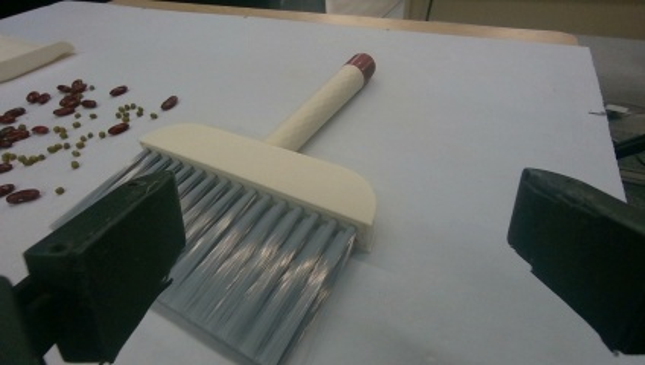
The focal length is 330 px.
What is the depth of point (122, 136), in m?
0.255
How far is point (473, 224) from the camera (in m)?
0.171
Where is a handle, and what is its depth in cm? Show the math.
Pixel: (294, 131)
Opposite edges: (314, 95), (332, 114)
Size in pixels = √((332 - 314)² + (114 - 95)²) = 26 px
Actual size ≈ 1.9 cm
Depth = focal length × actual size / size in pixels = 330 × 1.9 / 26 = 24.1 cm
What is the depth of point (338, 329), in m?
0.136
